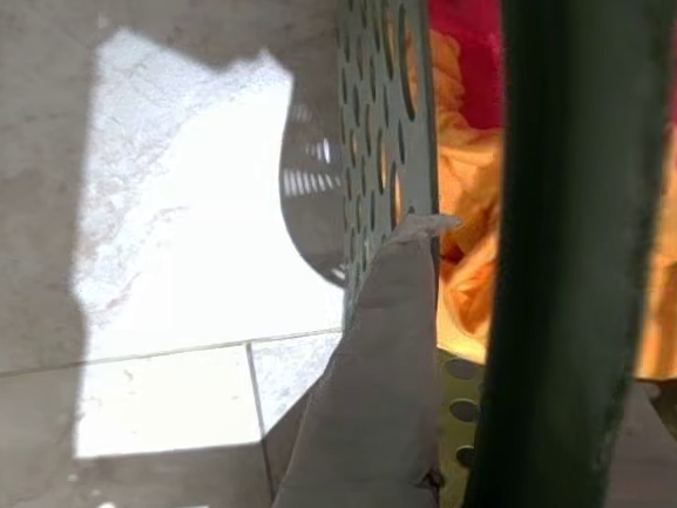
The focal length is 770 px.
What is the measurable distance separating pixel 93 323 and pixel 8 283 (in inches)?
2.39

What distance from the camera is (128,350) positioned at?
1.834ft

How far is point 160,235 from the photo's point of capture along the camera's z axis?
1.773 ft

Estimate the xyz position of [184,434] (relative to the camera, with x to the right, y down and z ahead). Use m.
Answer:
(-0.116, 0.137, 0.580)

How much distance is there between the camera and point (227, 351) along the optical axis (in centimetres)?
56.7

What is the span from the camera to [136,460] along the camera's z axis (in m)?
0.583

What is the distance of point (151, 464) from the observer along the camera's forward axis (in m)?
0.584

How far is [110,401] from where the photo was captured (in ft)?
1.864

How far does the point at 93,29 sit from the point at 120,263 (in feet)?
0.500

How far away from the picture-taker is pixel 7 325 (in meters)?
0.546

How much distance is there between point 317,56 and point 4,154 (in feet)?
0.700

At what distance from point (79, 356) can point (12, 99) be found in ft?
0.587

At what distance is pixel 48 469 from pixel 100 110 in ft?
0.883

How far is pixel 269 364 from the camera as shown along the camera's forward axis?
1.879 feet

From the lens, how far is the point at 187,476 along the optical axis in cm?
59.0

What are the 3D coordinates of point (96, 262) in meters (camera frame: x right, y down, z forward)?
(-0.166, 0.007, 0.541)

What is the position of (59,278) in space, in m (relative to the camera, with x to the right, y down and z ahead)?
(-0.192, 0.018, 0.541)

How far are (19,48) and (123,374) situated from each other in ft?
0.750
